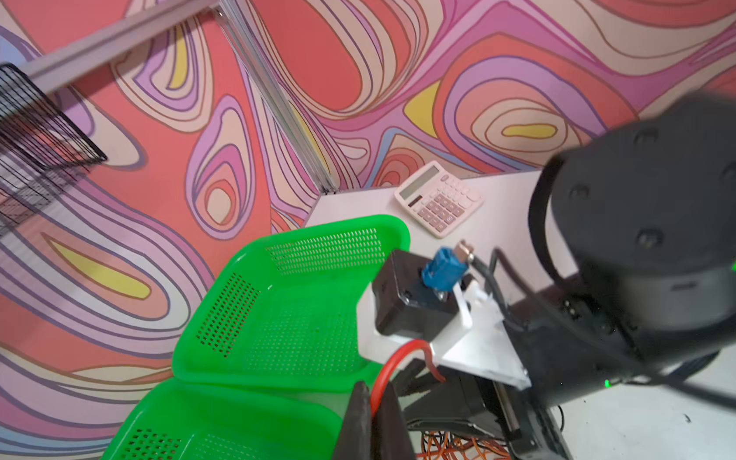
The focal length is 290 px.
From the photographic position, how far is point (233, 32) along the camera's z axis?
597 mm

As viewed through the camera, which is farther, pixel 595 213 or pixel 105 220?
pixel 105 220

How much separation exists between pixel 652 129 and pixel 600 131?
1.806 ft

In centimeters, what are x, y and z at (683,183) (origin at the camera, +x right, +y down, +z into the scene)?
(10.0, -1.4, 9.2)

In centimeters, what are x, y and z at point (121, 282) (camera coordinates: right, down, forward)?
(-37.6, 7.5, 44.9)

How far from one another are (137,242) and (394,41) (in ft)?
1.767

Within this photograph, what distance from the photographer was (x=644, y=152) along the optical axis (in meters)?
0.103

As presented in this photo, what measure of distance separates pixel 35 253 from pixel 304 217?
49.3 cm

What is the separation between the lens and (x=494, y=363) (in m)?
0.147

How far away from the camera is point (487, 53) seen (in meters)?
0.500

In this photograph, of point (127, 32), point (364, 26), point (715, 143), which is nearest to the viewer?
point (715, 143)

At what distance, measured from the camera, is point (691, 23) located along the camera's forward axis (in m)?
0.399

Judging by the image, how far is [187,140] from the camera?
0.539 metres

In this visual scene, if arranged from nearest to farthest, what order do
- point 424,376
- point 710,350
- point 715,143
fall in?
point 715,143 < point 710,350 < point 424,376

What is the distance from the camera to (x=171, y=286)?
507 mm

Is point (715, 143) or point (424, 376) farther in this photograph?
point (424, 376)

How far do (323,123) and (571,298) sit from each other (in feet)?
2.160

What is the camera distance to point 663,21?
0.405 metres

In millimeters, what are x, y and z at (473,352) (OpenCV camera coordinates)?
(53, 57, 146)

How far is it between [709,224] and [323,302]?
508mm

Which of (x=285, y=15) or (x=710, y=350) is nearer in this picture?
(x=710, y=350)

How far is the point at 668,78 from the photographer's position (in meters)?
0.448

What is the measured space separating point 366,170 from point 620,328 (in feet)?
2.228
